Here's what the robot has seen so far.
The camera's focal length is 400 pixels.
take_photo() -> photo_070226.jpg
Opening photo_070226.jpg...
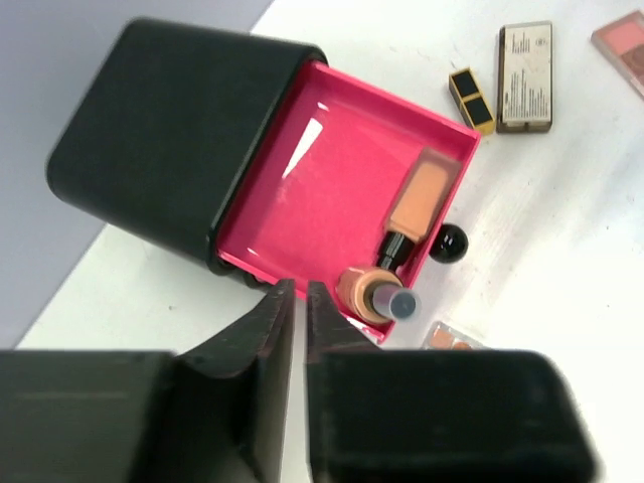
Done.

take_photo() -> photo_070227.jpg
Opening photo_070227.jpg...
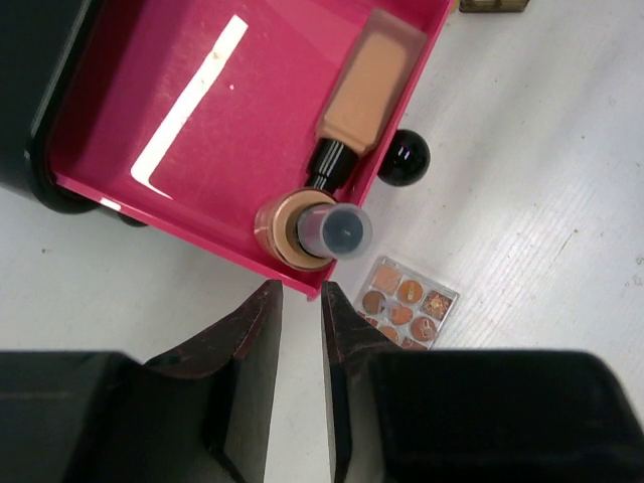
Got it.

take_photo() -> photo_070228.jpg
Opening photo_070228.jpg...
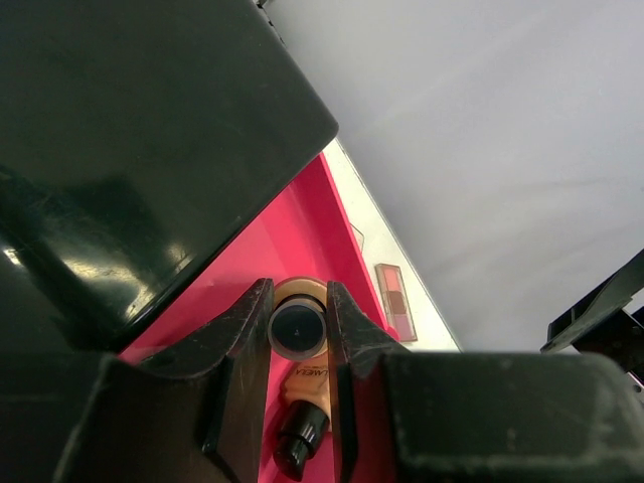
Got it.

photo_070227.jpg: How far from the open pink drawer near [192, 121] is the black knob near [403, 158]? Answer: 0.116 metres.
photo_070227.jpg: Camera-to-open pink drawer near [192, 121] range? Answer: 0.216 metres.
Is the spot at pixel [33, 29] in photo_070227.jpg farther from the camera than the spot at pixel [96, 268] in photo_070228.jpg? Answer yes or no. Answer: Yes.
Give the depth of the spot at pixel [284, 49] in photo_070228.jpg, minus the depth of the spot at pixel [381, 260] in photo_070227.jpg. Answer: -0.119 metres.
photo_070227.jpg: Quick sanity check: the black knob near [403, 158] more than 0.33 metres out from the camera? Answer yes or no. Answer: No.
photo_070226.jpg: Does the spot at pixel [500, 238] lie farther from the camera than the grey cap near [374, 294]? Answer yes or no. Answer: Yes.
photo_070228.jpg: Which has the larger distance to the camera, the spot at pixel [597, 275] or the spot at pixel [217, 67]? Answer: The spot at pixel [597, 275].
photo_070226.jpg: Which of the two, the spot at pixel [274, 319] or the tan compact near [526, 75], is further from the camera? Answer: The tan compact near [526, 75].
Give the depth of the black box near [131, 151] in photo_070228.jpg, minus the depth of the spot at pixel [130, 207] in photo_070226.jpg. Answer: -0.189 metres.
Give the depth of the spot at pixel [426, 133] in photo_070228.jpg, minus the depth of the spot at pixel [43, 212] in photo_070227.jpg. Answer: 0.209 metres.
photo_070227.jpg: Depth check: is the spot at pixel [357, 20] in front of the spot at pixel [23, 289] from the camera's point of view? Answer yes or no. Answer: Yes.
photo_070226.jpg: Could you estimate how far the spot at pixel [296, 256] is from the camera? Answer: 0.316 metres.
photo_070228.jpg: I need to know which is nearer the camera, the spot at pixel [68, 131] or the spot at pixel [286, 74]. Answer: The spot at pixel [68, 131].
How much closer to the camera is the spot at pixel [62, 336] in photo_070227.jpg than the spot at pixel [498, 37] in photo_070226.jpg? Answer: 0.095 metres.
